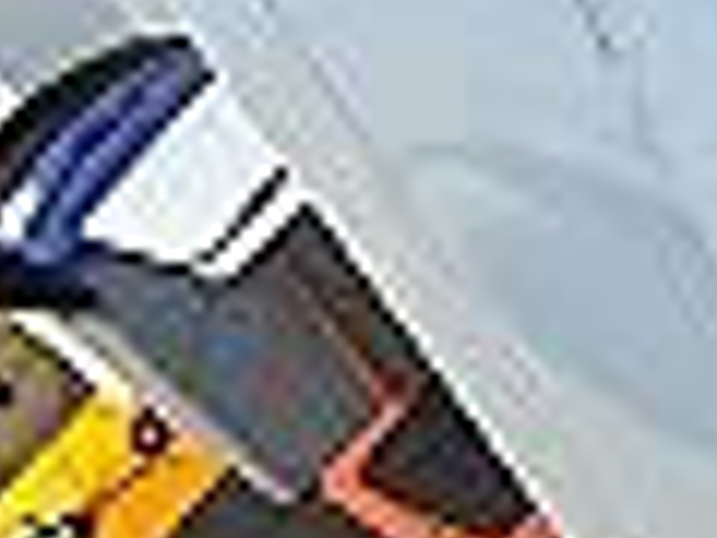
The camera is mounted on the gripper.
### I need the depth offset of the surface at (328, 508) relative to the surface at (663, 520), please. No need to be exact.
about 3ft

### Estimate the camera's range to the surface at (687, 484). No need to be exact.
about 2ft

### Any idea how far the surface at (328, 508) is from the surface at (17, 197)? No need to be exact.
about 2ft

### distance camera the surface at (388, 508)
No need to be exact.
about 5ft

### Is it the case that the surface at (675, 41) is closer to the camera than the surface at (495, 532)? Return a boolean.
true

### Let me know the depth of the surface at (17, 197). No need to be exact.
about 5ft

